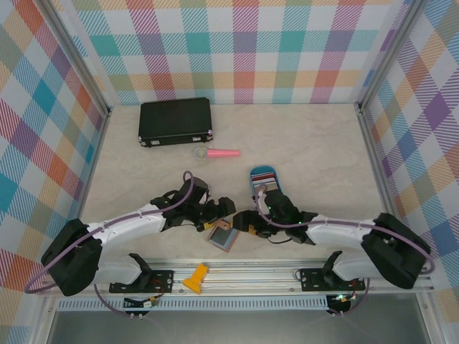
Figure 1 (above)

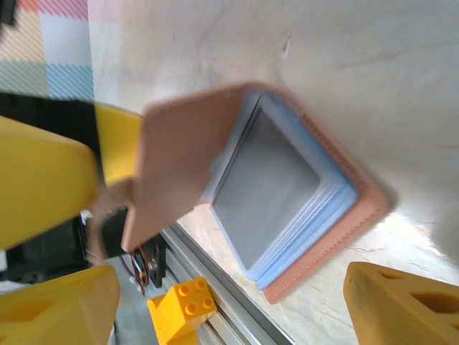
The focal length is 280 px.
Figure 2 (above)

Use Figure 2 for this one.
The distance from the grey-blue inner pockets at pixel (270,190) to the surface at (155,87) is 20 cm.
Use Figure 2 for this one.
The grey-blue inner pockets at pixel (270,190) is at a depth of 16 cm.
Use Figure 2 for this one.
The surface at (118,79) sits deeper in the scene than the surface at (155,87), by 11 cm.
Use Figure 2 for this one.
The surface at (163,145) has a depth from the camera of 12 cm.
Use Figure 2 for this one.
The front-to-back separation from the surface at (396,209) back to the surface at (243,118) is 5 cm.
